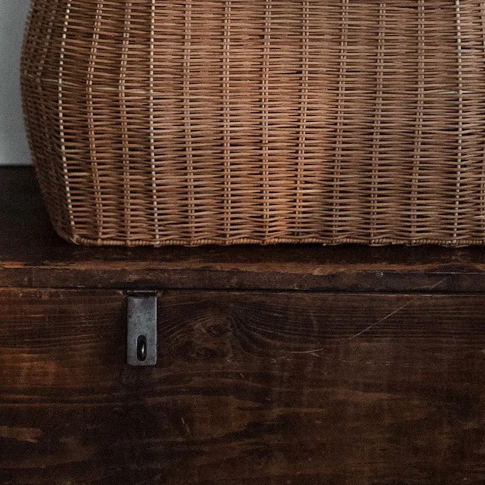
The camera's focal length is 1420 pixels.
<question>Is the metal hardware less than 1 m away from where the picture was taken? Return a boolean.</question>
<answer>False</answer>
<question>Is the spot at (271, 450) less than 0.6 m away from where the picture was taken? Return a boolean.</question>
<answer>False</answer>
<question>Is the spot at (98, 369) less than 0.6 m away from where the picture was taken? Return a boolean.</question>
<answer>False</answer>
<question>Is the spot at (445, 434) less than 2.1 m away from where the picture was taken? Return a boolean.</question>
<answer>True</answer>
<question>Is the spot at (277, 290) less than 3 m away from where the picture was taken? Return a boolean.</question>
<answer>True</answer>
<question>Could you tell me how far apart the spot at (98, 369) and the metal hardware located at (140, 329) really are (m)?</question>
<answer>0.06</answer>
